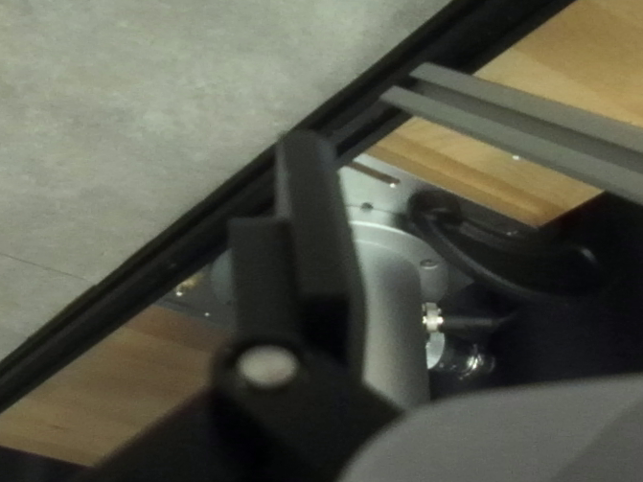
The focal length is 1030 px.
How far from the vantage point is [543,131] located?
1.184 ft

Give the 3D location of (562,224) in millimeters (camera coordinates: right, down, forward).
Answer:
(124, -9, 549)

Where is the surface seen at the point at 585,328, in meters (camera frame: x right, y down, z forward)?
(0.147, 0.048, 0.599)

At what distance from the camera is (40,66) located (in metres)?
0.415

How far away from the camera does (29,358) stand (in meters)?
0.645

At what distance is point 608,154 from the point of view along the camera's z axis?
13.40 inches

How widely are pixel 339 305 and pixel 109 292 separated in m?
0.475

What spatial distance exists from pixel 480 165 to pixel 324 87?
0.363ft

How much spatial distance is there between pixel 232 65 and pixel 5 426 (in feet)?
1.551

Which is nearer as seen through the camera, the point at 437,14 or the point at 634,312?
the point at 437,14

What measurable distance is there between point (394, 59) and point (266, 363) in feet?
1.040

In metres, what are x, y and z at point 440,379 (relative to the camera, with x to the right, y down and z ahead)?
(0.066, 0.078, 0.602)

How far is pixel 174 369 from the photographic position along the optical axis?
67.9 centimetres

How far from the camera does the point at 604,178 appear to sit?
0.332 m

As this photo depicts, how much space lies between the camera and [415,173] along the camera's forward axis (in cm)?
50.3

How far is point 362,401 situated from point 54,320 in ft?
1.782

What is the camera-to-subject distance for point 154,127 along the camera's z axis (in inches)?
17.82

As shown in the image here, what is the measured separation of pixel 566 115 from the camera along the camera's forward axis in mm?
355

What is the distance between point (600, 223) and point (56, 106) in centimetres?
28.4
